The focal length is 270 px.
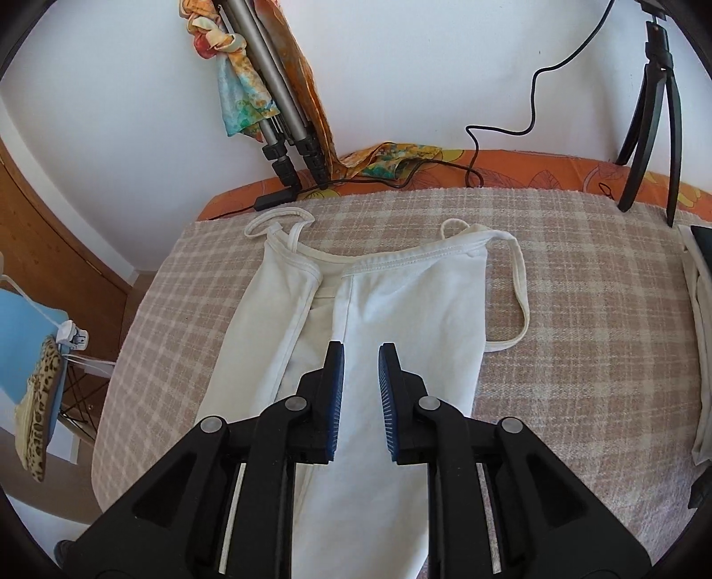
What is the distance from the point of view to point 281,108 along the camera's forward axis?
0.243 meters

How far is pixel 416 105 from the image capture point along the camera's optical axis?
10.27 inches

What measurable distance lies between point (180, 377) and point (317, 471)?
0.193 metres

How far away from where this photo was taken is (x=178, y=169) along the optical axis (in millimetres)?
446

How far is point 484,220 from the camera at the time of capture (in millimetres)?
220

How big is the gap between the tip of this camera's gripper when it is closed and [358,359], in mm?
52

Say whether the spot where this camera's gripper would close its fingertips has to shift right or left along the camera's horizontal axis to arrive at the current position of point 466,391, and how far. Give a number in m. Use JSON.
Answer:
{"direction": "right", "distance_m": 0.062}

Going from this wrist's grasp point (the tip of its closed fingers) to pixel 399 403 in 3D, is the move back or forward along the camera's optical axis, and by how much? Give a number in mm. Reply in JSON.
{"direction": "back", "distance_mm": 49}

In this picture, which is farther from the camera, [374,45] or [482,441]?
[374,45]

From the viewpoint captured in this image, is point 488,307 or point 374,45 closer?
point 488,307

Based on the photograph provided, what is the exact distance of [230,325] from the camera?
238 millimetres

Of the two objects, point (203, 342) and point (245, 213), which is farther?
point (245, 213)

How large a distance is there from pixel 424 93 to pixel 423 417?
30.5 cm

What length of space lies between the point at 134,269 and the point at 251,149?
4.824 ft

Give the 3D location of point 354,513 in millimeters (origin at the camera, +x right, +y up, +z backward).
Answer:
(-1, -140, -121)

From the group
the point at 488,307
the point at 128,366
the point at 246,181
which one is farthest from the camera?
the point at 246,181

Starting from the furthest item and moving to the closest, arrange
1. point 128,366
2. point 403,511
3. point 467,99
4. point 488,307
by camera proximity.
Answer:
1. point 128,366
2. point 467,99
3. point 488,307
4. point 403,511

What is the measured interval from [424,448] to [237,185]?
1.677 feet

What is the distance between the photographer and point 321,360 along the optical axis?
18.9 centimetres

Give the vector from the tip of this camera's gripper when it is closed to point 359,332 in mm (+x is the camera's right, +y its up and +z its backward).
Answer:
(0, 1, -59)

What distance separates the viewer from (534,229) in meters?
0.197

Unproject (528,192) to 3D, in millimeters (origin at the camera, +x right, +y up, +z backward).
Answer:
(165, 85, -217)

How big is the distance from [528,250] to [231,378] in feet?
0.878

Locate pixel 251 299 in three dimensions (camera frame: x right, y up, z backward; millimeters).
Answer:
(-100, -17, -245)

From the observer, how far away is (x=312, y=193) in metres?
0.335

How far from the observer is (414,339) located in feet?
0.554

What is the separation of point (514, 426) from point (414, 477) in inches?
3.69
